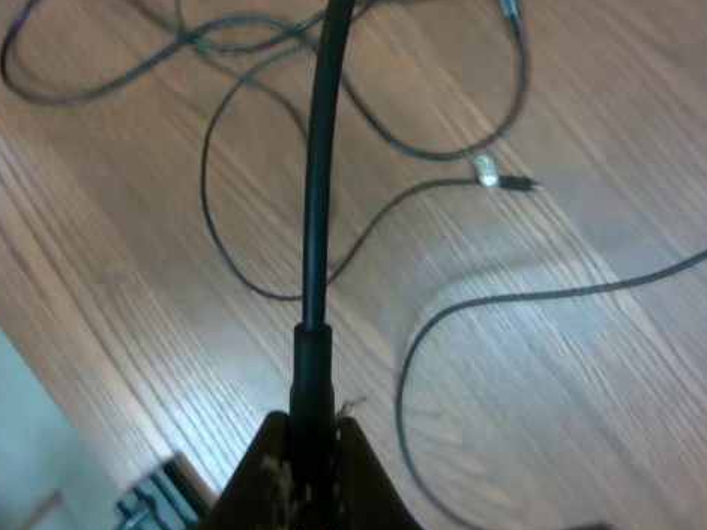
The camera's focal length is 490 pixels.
From this vantage point, how far off is the surface at x=0, y=413? Answer in a sentence.
Seen from the camera, the surface at x=0, y=413 lies at a depth of 131.7 cm.
distance camera the surface at x=255, y=280
Answer in a sentence.
The estimated depth of the surface at x=255, y=280 from the camera is 38.6 cm.
What is the true 3D distance from the surface at x=264, y=469 to the surface at x=527, y=50? Answer in a sentence.
distance from the surface at x=264, y=469 to the surface at x=527, y=50 is roughly 37.3 cm
Depth of the surface at x=264, y=469 from the viewer? Answer in a sentence.
In camera coordinates, the surface at x=264, y=469 has a depth of 6.8 cm.
Tell me the distance from the viewpoint to the surface at x=527, y=50. Answer in a sentence.
The depth of the surface at x=527, y=50 is 36.2 cm.
I want to know how far the surface at x=72, y=292 is from the camera. Answer in a sentence.
The camera is separated from the surface at x=72, y=292 by 40.0 cm.
